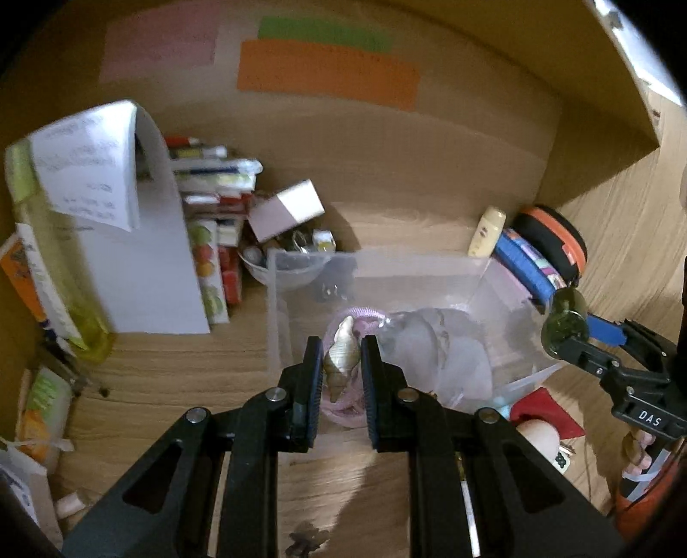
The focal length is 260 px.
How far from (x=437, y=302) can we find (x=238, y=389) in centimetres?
24.7

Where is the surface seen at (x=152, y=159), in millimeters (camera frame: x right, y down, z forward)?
(-118, -73, 119)

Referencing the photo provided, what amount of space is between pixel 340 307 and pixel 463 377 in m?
0.17

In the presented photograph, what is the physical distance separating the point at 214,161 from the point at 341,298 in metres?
0.19

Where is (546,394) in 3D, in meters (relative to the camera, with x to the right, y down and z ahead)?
(0.161, 0.093, 0.148)

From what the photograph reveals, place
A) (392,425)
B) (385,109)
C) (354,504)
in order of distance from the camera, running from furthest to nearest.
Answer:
(385,109) > (354,504) > (392,425)

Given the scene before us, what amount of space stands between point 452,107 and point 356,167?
0.16 metres

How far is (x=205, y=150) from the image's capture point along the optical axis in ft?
0.67

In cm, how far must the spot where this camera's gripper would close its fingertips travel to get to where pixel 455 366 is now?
7.7

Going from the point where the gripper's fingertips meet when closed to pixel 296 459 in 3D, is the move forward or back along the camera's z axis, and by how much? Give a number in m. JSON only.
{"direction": "forward", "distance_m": 0.029}

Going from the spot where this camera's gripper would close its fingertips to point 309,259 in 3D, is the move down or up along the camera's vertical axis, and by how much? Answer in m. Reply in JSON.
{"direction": "up", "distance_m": 0.051}

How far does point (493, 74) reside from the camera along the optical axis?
0.804ft

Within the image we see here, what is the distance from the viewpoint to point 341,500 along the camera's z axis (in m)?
0.14

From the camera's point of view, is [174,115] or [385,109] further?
[385,109]

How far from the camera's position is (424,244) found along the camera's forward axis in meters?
0.41

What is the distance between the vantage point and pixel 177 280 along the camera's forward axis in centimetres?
19.2

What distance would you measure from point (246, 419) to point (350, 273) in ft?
0.66

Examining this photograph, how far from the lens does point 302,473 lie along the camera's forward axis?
15.2cm

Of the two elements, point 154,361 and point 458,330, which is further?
point 154,361

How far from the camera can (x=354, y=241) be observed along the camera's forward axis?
1.231 feet

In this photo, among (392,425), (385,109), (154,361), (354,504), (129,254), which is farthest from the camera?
(385,109)

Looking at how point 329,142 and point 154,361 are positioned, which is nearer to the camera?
point 154,361

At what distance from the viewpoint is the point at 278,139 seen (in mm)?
262

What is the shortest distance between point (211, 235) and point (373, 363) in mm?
174

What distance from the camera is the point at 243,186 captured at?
184mm

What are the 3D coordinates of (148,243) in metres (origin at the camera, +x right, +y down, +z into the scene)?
(-0.151, -0.027, 0.163)

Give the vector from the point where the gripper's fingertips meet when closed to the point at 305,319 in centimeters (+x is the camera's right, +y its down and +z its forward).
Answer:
(-3.9, 0.9, 13.9)
